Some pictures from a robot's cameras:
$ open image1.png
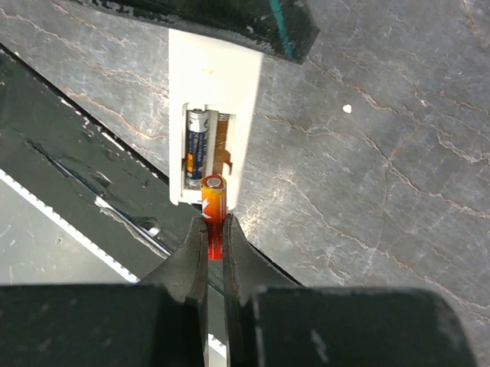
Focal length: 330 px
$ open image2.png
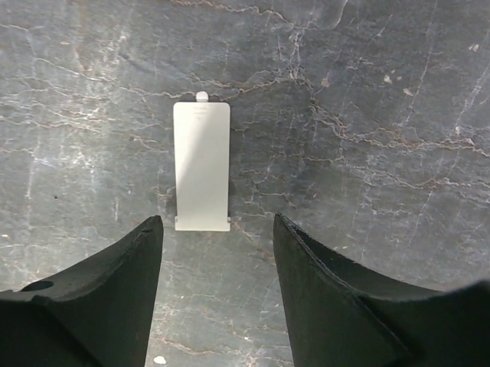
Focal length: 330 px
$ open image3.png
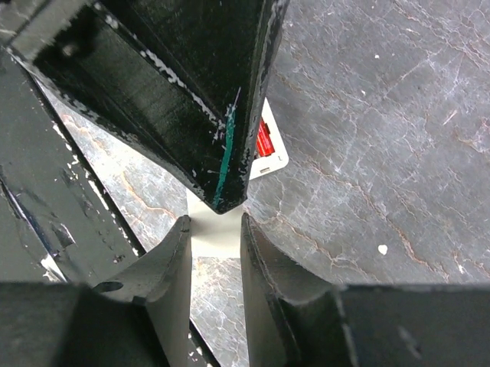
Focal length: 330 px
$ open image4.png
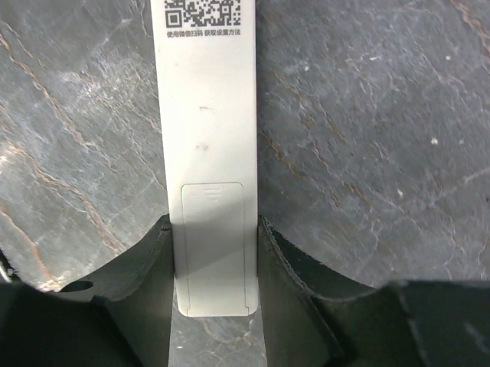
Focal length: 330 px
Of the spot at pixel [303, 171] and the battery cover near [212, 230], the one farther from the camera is the spot at pixel [303, 171].
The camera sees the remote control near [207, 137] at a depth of twelve centimetres.
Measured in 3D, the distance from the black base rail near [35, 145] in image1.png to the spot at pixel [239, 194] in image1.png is twenty-two centimetres.
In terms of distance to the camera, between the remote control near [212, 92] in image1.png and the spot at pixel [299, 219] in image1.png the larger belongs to the spot at pixel [299, 219] in image1.png.
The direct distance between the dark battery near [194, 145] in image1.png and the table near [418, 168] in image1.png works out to twenty-one centimetres.
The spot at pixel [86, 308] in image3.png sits three centimetres from the camera.
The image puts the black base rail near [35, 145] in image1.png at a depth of thirty-three centimetres.
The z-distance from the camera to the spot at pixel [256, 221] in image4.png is thirteen centimetres.
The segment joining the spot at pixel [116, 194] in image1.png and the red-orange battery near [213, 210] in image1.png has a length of twenty-three centimetres.
